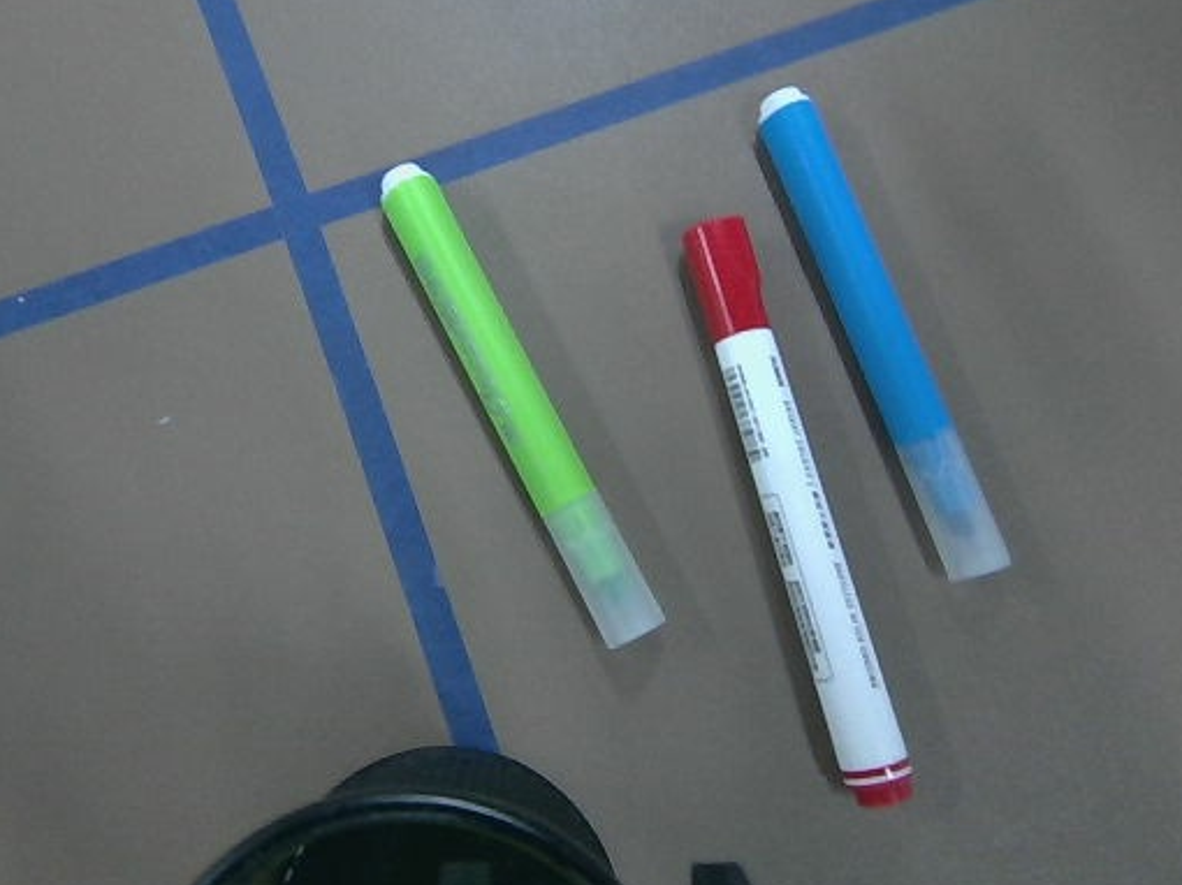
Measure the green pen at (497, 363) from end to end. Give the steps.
Physical size ≈ 13.3 cm
Edge pixels: (396, 167), (638, 636)
Size in pixels = √((638 - 396)² + (636 - 167)²) = 528 px
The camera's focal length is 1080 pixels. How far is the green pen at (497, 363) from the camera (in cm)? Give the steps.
Depth = focal length · physical size / size in pixels = 1080 · 13.3 / 528 = 27.2 cm
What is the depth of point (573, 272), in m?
0.288
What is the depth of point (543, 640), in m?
0.263
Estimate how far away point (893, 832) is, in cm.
25.2
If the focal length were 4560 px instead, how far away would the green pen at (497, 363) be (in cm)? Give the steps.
Depth = focal length · physical size / size in pixels = 4560 · 13.3 / 528 = 114.9 cm
